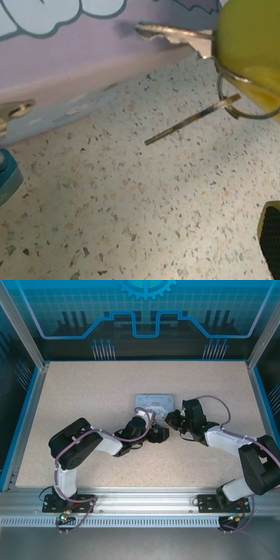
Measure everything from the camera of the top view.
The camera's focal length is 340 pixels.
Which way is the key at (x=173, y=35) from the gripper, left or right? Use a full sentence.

To line up with the key at (x=173, y=35), the gripper must shift right.

